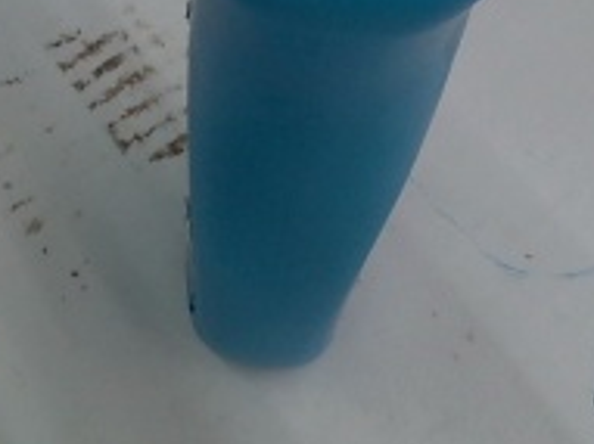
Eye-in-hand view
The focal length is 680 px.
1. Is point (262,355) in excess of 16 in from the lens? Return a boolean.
false
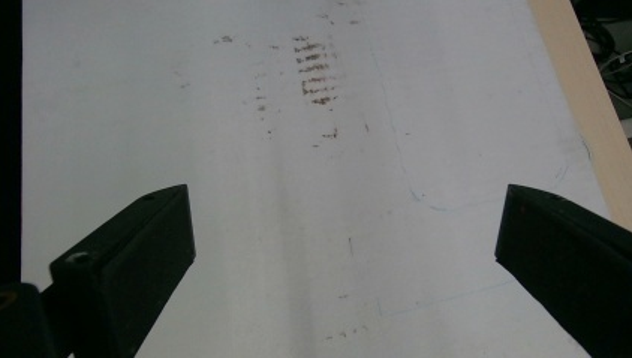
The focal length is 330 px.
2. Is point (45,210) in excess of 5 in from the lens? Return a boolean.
true
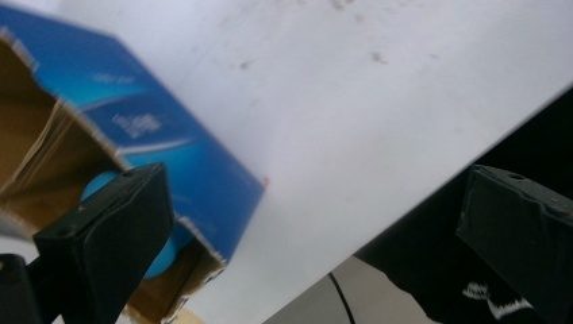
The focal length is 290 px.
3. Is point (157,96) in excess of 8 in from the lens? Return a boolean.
true
